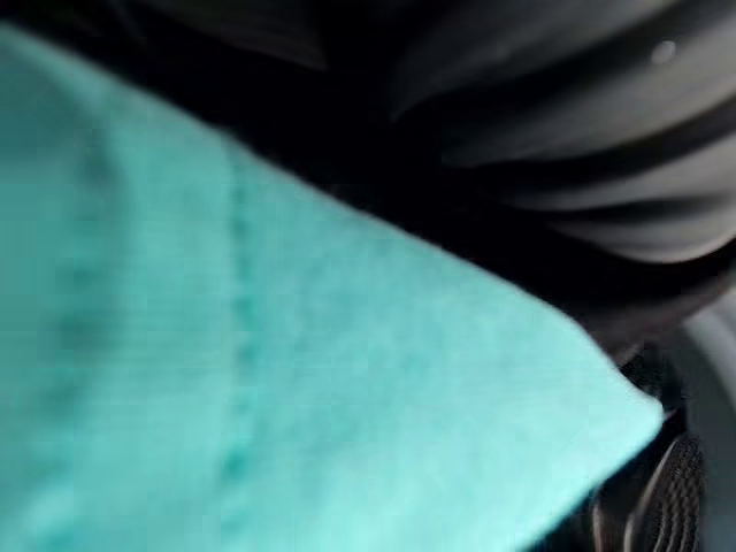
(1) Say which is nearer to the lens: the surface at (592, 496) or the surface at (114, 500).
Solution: Between the surface at (114, 500) and the surface at (592, 496), the nearer to the camera turns out to be the surface at (114, 500).
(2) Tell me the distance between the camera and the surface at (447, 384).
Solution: The z-distance from the camera to the surface at (447, 384) is 5.5 centimeters.
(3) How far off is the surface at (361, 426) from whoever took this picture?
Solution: The camera sees the surface at (361, 426) at a depth of 5.1 centimeters.
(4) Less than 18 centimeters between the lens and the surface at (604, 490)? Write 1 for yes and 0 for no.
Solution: 1
